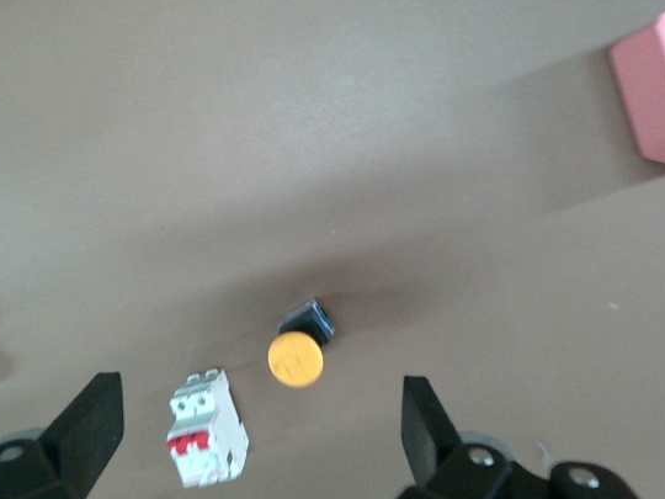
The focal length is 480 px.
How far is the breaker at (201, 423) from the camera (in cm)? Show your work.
Actual size ≈ 8.3 cm
Edges: (187, 380), (221, 482)
Size in the image = sqrt((221 - 187)^2 + (482 - 380)^2) = 108 px
Depth = focal length * actual size / size in the image = 480 * 8.3 / 108 = 36.9 cm
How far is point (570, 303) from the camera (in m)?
0.390
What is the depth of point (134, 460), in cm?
43.8
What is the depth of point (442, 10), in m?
0.371
